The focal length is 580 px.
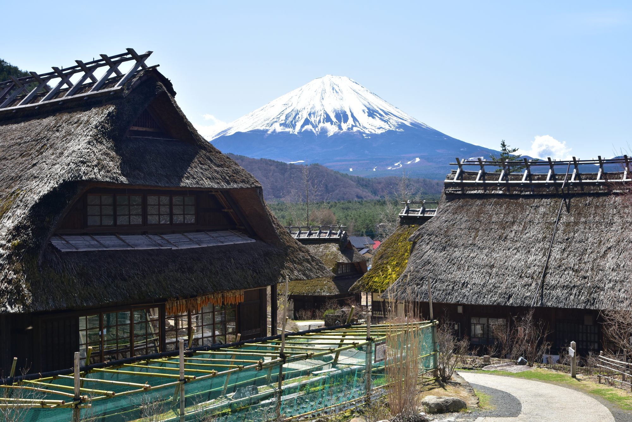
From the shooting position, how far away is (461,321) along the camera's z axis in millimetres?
20516

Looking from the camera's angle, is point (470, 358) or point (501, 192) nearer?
point (470, 358)

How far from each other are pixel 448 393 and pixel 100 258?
8.15 meters

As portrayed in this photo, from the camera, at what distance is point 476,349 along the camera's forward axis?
66.3 ft

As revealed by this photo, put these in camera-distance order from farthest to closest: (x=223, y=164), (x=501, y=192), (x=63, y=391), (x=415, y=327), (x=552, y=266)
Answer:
(x=501, y=192) > (x=552, y=266) > (x=223, y=164) > (x=415, y=327) > (x=63, y=391)

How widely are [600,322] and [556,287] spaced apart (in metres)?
1.62

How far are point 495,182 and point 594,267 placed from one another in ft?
19.3

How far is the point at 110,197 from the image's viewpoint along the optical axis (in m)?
13.9

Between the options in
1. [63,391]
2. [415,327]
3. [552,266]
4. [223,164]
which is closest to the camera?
[63,391]

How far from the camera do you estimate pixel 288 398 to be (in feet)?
33.0

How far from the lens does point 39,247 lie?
10.9 m

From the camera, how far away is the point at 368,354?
1188 centimetres

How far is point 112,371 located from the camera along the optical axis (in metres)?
9.73

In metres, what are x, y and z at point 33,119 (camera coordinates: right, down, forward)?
(-7.50, -2.44, 15.52)

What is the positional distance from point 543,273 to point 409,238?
538cm

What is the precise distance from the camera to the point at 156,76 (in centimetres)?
1496

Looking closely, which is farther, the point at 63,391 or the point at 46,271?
the point at 46,271

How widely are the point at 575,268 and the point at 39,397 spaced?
16.2m

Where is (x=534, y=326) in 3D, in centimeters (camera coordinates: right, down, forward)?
(715, 376, 1909)

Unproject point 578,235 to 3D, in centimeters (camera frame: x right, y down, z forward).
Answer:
(897, 83, 1995)

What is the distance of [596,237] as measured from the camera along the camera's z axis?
773 inches

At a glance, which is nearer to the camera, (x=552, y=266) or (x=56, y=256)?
(x=56, y=256)

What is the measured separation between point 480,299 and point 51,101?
14.2 metres
